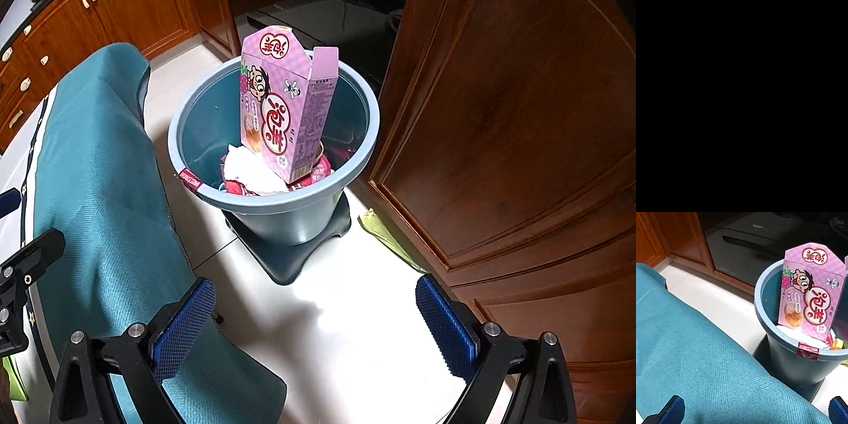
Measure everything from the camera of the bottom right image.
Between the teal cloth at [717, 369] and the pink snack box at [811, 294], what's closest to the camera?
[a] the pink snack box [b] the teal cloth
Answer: [b] the teal cloth
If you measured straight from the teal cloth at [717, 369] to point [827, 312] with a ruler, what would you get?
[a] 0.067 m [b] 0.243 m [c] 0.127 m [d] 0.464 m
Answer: [b] 0.243 m
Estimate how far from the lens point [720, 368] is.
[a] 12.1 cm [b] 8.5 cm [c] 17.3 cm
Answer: [c] 17.3 cm
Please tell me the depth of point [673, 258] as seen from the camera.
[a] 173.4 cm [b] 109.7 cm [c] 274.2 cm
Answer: [b] 109.7 cm
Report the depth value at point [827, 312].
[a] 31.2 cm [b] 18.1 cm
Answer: [a] 31.2 cm
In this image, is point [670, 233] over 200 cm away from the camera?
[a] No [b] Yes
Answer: [a] No
